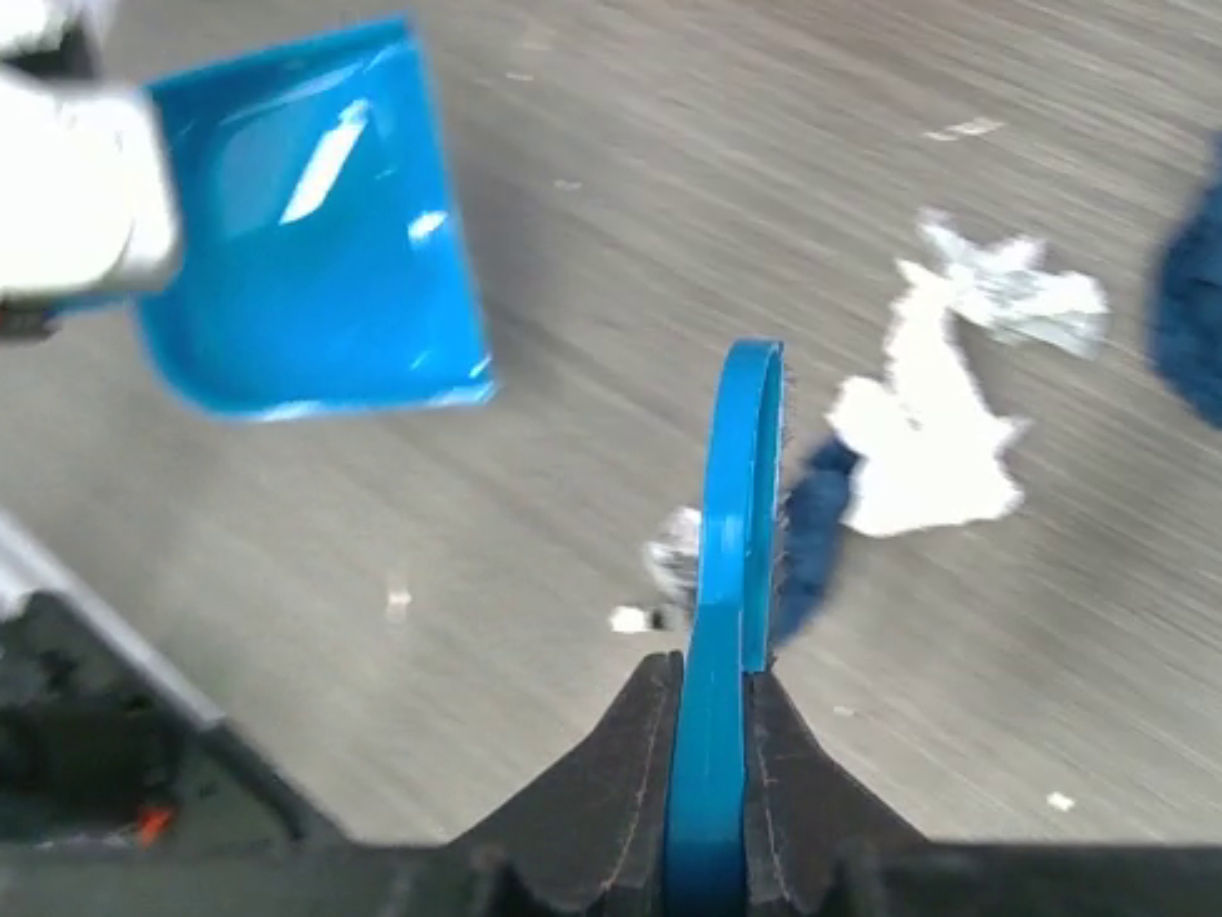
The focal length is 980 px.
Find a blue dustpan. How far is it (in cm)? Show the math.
Location: (319, 296)
Opposite edges: (252, 55), (331, 410)
Size in pixels = √((331 - 252)² + (410 - 55)²) = 364 px
Physical size ≈ 11.9 cm
Distance from the camera = focal length × physical size / size in pixels = 980 × 11.9 / 364 = 32.0 cm
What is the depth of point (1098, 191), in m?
0.336
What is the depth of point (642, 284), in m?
0.390
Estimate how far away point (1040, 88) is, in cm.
34.4
